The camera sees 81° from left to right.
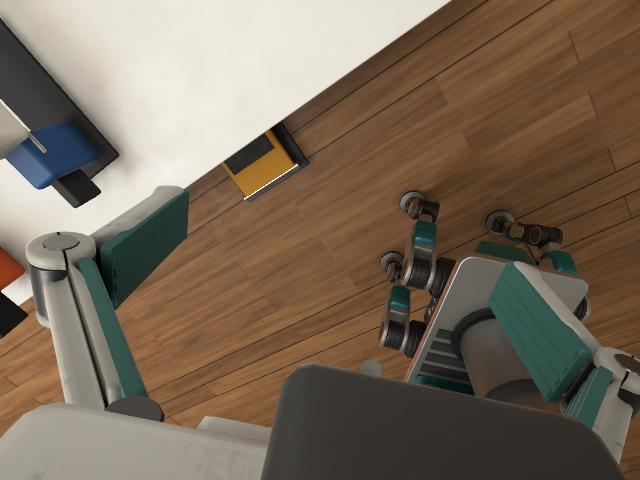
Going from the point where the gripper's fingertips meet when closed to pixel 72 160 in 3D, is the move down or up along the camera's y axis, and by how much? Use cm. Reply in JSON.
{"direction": "up", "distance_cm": 9.6}

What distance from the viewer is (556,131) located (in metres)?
1.22

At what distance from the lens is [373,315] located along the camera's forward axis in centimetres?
164.4

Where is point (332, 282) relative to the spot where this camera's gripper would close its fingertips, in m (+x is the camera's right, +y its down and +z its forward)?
(0.042, 0.176, 1.408)

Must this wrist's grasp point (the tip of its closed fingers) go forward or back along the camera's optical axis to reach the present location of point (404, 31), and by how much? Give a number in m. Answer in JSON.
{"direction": "forward", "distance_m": 0.218}

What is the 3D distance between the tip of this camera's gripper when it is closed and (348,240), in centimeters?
130.9

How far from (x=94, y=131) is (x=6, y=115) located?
0.302 ft

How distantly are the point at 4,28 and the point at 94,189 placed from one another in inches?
7.68

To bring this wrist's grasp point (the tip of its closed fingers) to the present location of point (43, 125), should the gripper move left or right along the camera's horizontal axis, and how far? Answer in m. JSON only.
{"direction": "left", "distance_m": 0.356}

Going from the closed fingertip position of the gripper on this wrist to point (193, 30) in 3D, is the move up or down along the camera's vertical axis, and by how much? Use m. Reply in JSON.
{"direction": "up", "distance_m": 0.232}

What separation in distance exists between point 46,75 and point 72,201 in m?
0.15

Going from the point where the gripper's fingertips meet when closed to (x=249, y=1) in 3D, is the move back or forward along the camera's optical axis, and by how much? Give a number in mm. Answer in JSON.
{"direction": "forward", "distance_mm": 218}

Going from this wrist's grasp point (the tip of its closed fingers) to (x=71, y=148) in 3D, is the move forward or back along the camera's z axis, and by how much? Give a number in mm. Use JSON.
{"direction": "forward", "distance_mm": 271}

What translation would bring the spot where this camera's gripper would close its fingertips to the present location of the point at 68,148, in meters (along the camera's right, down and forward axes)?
(-0.306, -0.111, 0.267)

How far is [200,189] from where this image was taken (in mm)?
1431

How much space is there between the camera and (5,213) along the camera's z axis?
1.786ft

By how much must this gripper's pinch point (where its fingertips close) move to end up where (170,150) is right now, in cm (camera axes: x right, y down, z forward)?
(-20.1, -11.7, 30.3)

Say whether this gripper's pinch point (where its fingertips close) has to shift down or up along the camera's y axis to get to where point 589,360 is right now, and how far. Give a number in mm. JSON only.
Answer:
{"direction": "down", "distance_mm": 36}

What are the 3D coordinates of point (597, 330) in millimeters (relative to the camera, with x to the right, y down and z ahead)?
(1166, 380, 1573)

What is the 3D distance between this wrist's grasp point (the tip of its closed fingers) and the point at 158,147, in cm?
39.1
